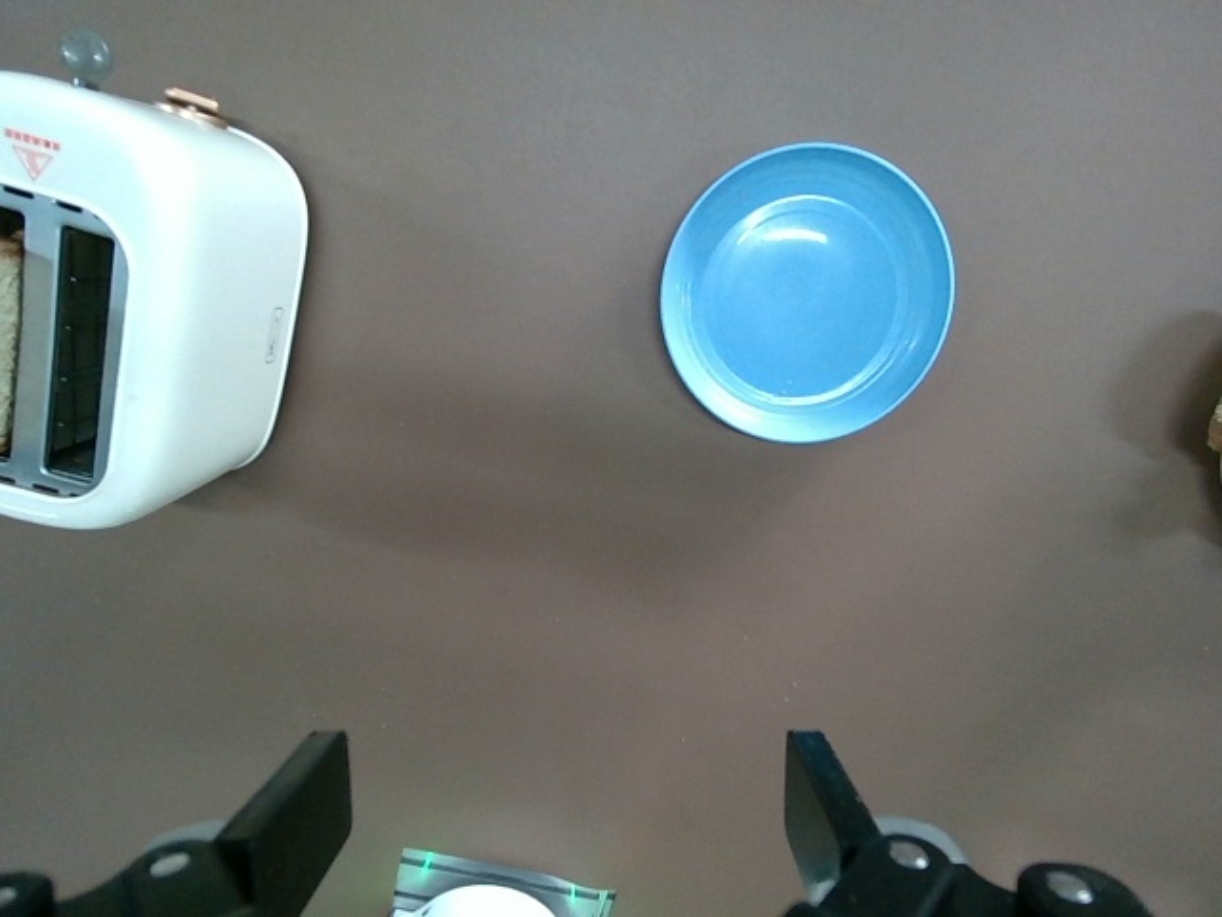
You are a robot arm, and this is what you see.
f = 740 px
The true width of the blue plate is 0.20 m.
